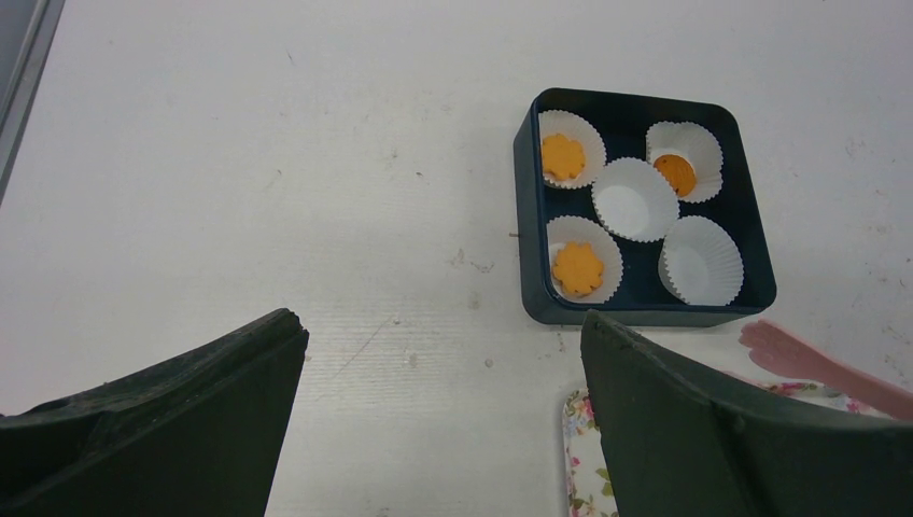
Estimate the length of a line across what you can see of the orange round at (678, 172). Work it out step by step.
True size ≈ 4.2 cm
Edge pixels: (664, 155), (693, 190)
Size in the image = √((693 - 664)² + (190 - 155)²) = 45 px
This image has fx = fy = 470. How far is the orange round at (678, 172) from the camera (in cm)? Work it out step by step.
Depth = focal length × true size / size in the image = 470 × 4.2 / 45 = 43.9 cm
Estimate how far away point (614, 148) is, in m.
0.434
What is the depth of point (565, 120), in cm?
41.4
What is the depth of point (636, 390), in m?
0.102
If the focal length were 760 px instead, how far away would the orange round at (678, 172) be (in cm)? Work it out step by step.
Depth = focal length × true size / size in the image = 760 × 4.2 / 45 = 70.9 cm
